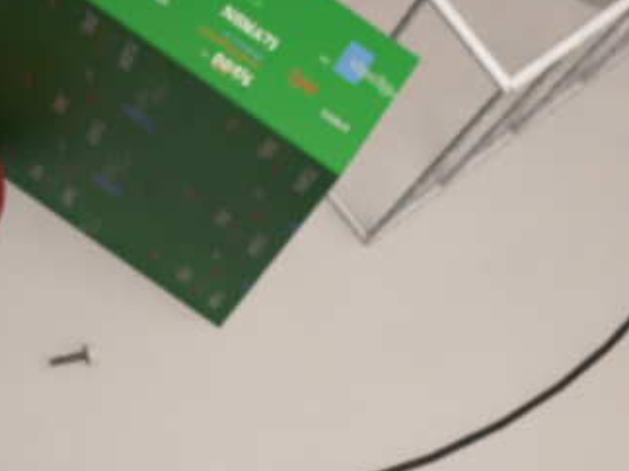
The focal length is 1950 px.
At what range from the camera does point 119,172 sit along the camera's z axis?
803 mm

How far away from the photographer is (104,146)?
791 millimetres

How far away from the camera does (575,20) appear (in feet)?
3.236

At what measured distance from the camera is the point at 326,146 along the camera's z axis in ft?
2.292

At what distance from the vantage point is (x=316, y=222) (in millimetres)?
916

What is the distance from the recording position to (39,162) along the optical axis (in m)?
0.843

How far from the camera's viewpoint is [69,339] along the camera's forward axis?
2.847 ft

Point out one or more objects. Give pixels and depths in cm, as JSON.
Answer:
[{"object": "box", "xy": [139, 57], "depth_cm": 70.8}]
